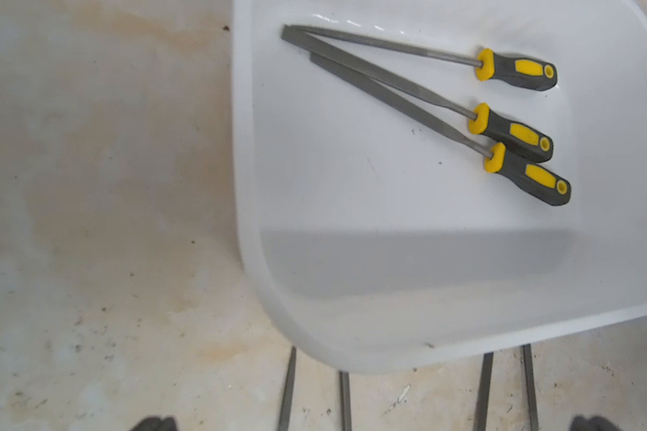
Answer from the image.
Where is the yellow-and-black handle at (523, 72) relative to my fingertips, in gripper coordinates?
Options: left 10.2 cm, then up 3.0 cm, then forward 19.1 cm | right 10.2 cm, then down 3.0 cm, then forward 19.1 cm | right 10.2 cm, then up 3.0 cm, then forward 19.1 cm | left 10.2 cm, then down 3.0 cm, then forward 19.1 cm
right 10.2 cm, then up 3.0 cm, then forward 19.1 cm
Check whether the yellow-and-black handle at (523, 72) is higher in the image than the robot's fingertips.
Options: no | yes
yes
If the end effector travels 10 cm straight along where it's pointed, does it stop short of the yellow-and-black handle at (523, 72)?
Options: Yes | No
Yes
